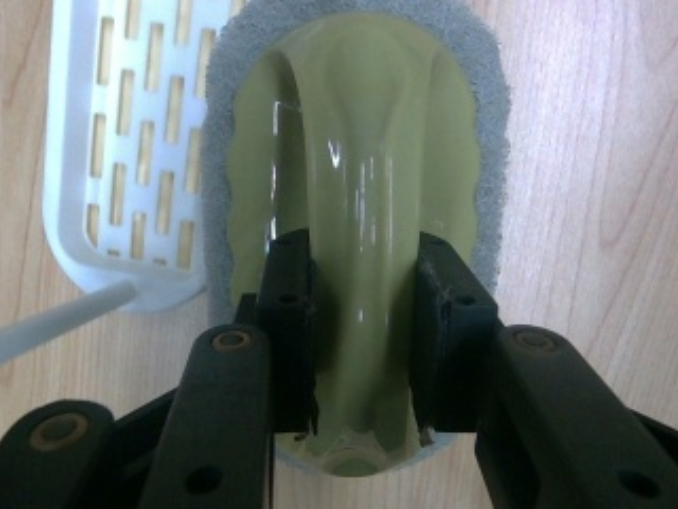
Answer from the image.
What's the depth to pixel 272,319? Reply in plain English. The distance from the camera to pixel 272,319 is 0.076 m.
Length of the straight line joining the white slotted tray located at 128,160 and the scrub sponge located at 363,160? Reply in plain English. The vector from the white slotted tray located at 128,160 to the scrub sponge located at 363,160 has a length of 0.106 m.
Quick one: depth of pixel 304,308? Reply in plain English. The image puts pixel 304,308 at a depth of 0.076 m.
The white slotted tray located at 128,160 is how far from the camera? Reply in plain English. The white slotted tray located at 128,160 is at a depth of 0.158 m.
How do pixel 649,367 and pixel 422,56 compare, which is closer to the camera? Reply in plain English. Of pixel 649,367 and pixel 422,56, the lower depth value goes to pixel 422,56.
